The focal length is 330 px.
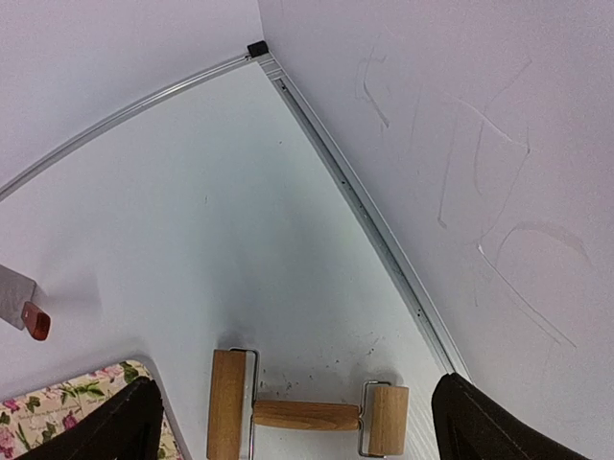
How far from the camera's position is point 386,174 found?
29.3cm

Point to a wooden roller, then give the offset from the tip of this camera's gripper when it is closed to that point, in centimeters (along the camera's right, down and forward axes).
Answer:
(307, 415), offset (0.4, 10.2, 15.2)

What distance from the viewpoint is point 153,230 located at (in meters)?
0.352

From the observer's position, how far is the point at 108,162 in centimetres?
39.9

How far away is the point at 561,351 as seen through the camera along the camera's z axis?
14.7 centimetres

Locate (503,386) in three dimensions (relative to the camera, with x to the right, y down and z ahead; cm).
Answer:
(16.8, 12.9, 21.8)

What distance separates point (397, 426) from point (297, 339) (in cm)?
12.1

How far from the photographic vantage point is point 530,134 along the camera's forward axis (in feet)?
0.428

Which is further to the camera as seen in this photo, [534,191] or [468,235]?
[468,235]

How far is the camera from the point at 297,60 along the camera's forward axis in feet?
1.231

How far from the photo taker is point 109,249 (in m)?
0.348

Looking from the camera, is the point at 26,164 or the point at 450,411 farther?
the point at 26,164

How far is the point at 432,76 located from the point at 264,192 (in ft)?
0.740

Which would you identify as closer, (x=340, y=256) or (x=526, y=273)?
(x=526, y=273)

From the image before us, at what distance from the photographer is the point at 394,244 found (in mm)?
319

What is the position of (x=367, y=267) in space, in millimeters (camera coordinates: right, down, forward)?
(67, 37, 319)

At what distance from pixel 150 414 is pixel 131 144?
15.98 inches

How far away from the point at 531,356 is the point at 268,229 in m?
0.268
